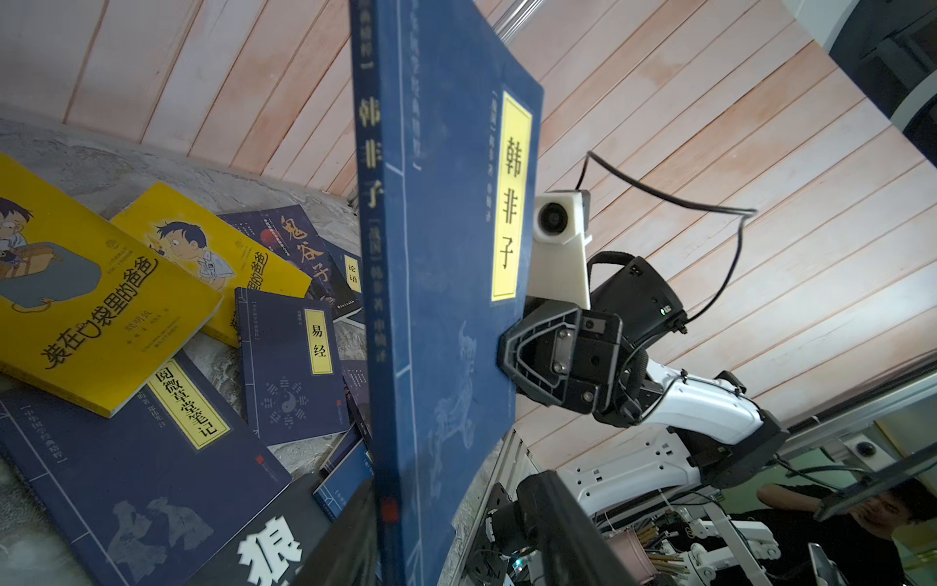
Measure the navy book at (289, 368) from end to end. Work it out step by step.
Real span: about 17.7 cm
Edges: (278, 294), (301, 439)
Span in pixels = sqrt((301 - 278)^2 + (439 - 294)^2) = 147 px
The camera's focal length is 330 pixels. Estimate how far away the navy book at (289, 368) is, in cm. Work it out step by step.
Depth = focal length * real span / span in pixels = 330 * 17.7 / 147 = 39.7 cm
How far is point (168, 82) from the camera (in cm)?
44.0
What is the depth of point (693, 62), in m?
0.651
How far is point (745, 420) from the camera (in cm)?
38.9
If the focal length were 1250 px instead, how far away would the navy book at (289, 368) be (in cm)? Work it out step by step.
Depth = focal length * real span / span in pixels = 1250 * 17.7 / 147 = 150.5 cm
